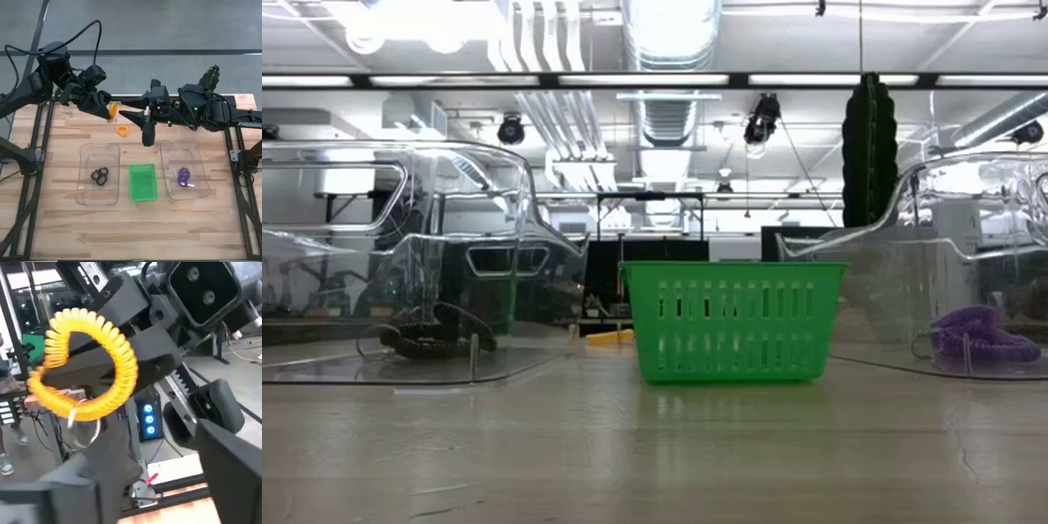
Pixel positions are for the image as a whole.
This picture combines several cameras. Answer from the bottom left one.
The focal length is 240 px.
**Question:** Tell me how far into the scene point (15,396) sits, measured from the camera.
1. 3.337m
2. 1.637m
**Answer:** 2

**Question:** Estimate how far point (161,364) lies from point (170,354) in the physical scene. Measure in m.
**Answer:** 0.009m

**Question:** Determine whether point (145,308) is positioned at a distance of less than 0.3m from the camera.
1. No
2. Yes
**Answer:** 2

